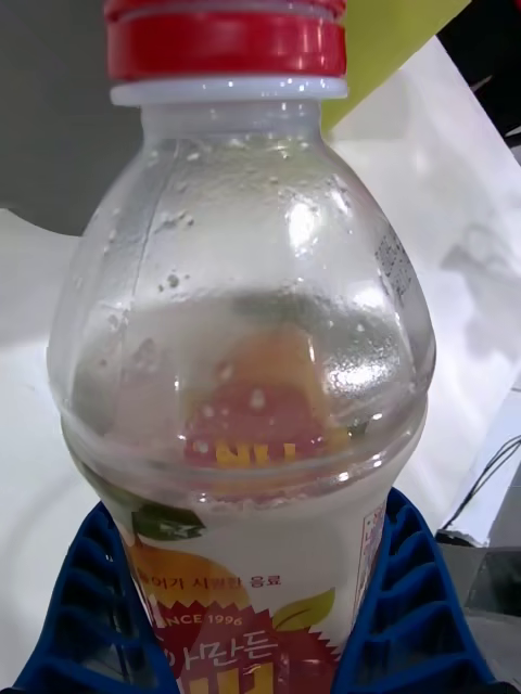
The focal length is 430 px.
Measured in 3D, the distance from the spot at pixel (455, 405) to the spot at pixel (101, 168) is 18.3 inches.
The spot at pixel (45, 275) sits 12.8 inches from the camera.
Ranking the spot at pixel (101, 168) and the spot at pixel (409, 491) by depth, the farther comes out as the spot at pixel (409, 491).
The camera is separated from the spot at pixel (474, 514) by 19.6 inches.
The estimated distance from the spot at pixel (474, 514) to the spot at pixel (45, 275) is 20.4 inches.
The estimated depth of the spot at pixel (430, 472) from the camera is 18.5 inches.
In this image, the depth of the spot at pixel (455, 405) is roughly 20.6 inches.
